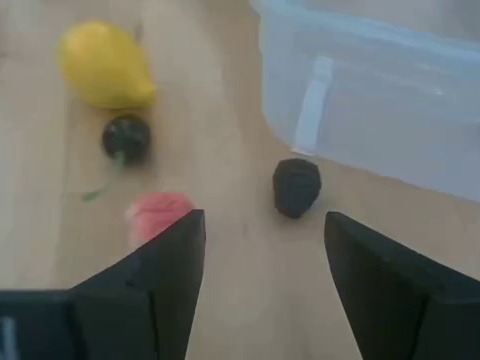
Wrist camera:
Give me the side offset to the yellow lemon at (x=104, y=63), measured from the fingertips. Left 0.074 meters
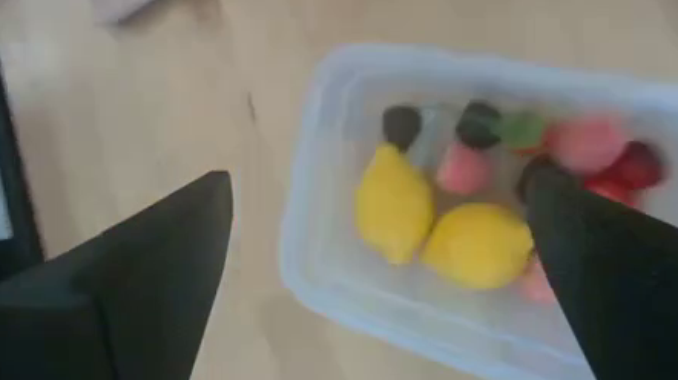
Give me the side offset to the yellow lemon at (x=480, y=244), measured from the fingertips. Right 0.053 meters
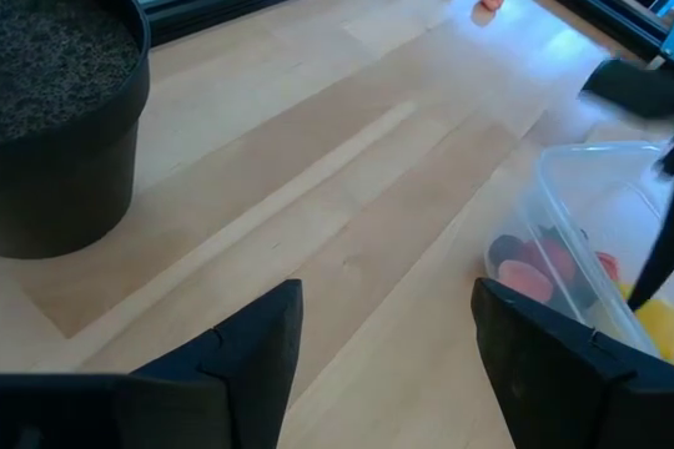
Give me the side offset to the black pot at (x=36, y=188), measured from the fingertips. Left 0.120 meters
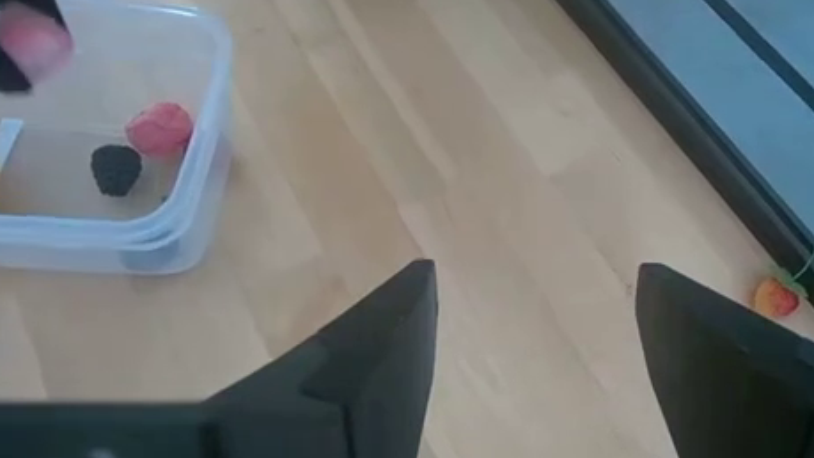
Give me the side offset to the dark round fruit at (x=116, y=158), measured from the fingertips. Left 0.206 meters
